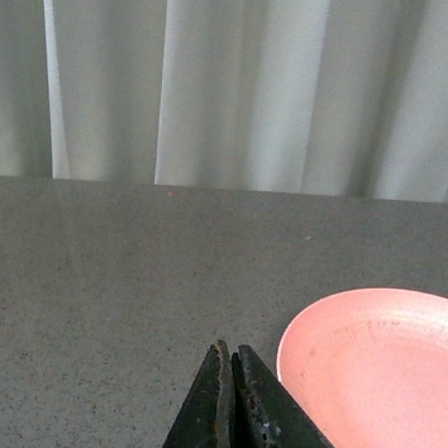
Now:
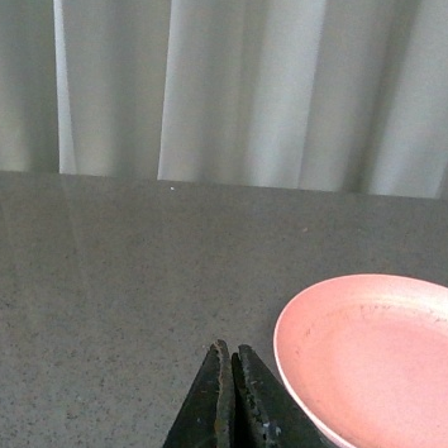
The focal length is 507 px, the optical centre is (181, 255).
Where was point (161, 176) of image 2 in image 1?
[158, 181]
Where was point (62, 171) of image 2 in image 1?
[55, 176]
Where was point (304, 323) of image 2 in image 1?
[308, 342]
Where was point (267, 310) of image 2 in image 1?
[270, 327]
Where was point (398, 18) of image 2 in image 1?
[405, 15]
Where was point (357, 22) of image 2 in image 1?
[362, 19]
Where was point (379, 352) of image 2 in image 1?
[388, 373]
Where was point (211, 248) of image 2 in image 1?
[210, 258]
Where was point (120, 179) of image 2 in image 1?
[116, 183]
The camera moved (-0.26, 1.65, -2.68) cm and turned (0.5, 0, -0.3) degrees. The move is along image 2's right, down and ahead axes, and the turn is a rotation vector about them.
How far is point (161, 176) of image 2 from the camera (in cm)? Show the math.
In image 1: (158, 181)
Lens distortion: small
Corrected for the turn = (158, 181) rotated by (-0.5, 0, 0.3) degrees = (158, 185)
Disparity in y = 185 - 176 = 9 px, too small to triangulate
Estimated depth ≈ 76.1 cm
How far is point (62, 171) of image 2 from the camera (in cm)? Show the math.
In image 1: (55, 176)
Lens distortion: small
Corrected for the turn = (55, 176) rotated by (-0.5, 0, 0.3) degrees = (56, 180)
Disparity in y = 180 - 171 = 9 px, too small to triangulate
Estimated depth ≈ 78.1 cm
